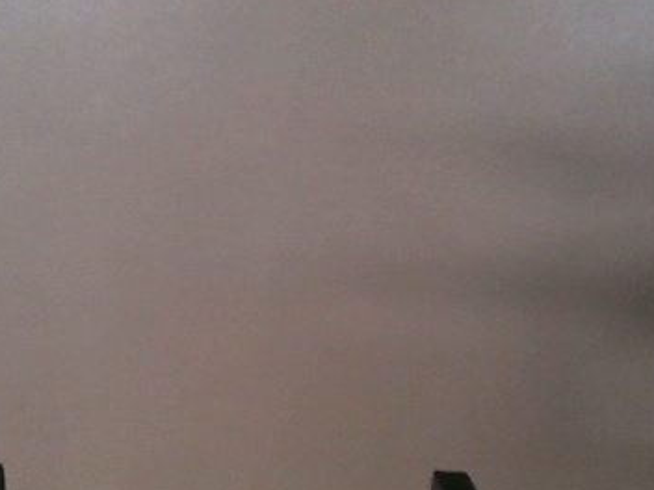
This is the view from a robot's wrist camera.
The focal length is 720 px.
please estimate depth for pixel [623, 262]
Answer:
0.582 metres.
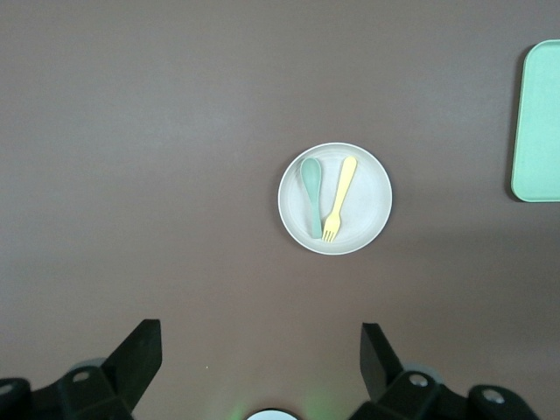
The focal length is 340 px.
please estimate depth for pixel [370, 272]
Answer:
0.640 metres.
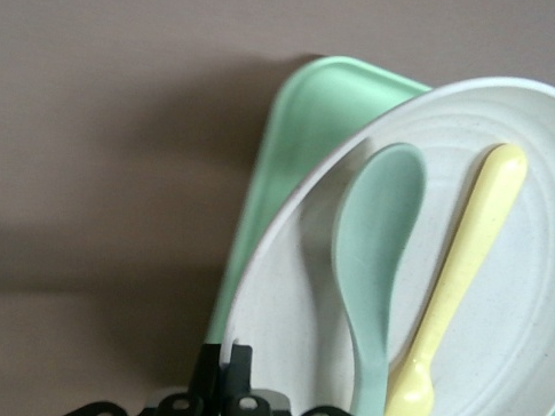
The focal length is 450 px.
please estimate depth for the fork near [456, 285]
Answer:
0.193 metres.
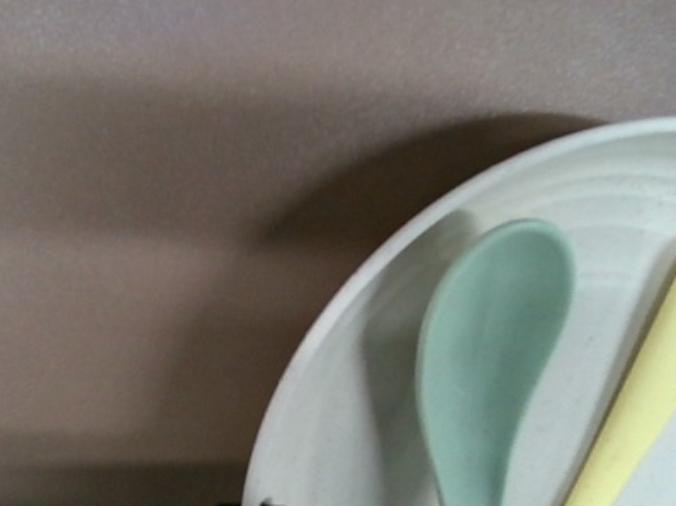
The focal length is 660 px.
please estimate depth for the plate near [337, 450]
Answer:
0.163 metres.
